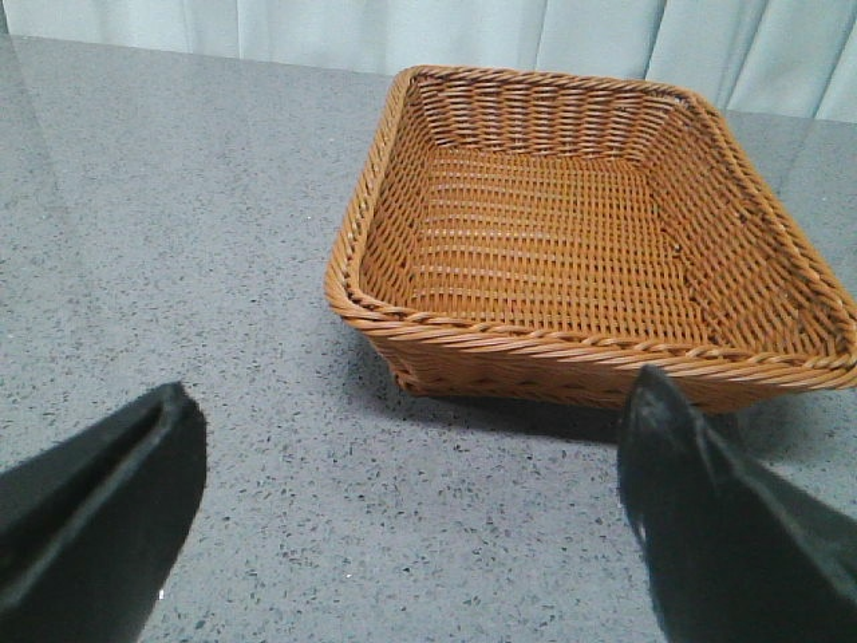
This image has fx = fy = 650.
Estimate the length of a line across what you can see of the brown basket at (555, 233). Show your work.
Actual size ≈ 24.3 cm
Opposite edges: (343, 223), (818, 256)
Apparent size = sqrt((818 - 343)^2 + (256 - 223)^2) = 476 px
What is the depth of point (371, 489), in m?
0.281
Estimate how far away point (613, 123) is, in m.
0.540
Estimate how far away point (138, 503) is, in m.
0.080
